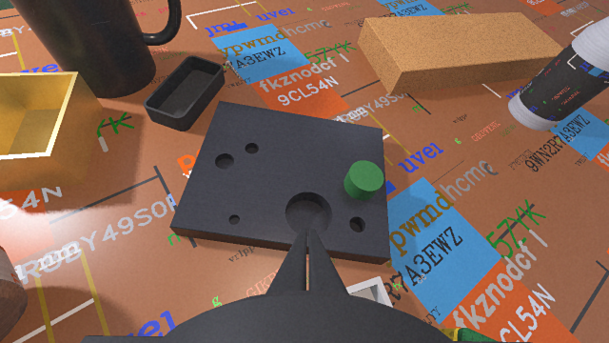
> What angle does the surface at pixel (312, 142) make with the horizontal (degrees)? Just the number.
0
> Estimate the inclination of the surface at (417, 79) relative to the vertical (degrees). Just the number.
0
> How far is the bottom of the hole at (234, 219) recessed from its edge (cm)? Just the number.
0.5
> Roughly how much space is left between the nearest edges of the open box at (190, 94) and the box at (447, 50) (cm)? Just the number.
16.0
